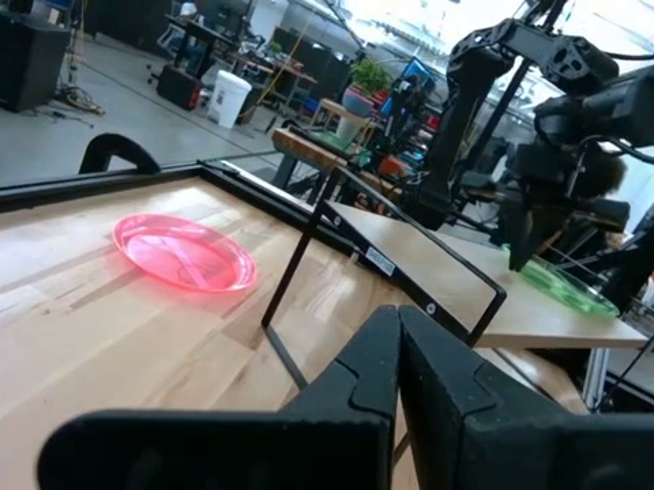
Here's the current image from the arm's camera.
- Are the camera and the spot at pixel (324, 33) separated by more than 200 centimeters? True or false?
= true
